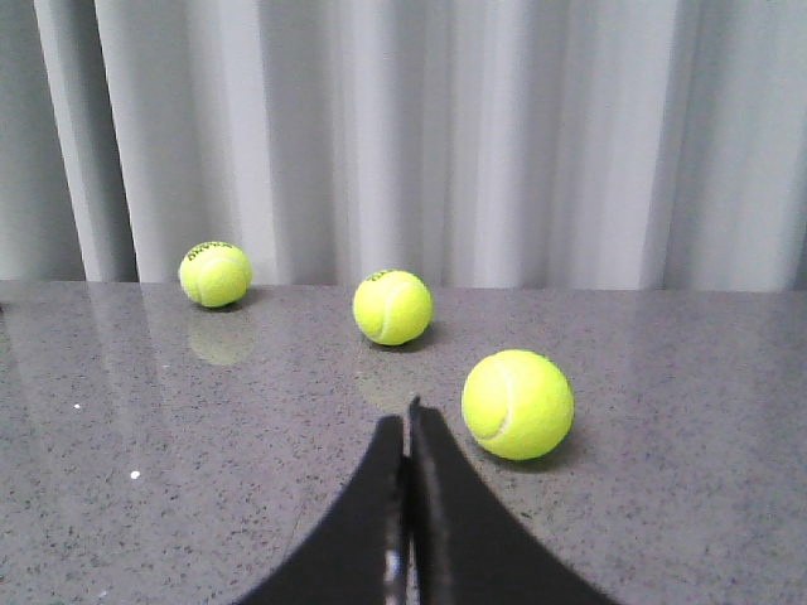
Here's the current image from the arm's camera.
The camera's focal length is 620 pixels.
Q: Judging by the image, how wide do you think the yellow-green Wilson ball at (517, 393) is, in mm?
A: The width of the yellow-green Wilson ball at (517, 393) is 66 mm.
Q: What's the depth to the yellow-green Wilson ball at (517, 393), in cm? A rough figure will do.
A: Measured from the camera, the yellow-green Wilson ball at (517, 393) is 36 cm away.
